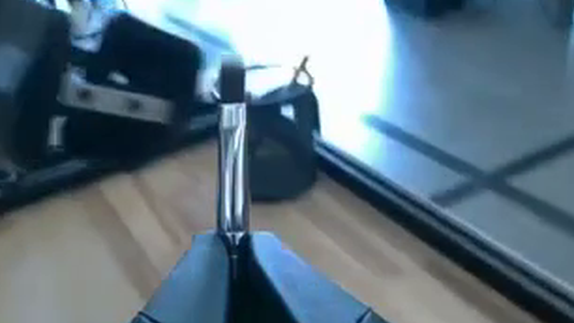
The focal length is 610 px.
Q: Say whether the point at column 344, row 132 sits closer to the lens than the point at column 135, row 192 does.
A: no
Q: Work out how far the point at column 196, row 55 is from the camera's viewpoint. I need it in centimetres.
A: From the viewpoint of this photo, the point at column 196, row 55 is 23.7 cm away.
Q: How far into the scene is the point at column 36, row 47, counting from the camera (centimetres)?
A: In camera coordinates, the point at column 36, row 47 has a depth of 17.9 cm.
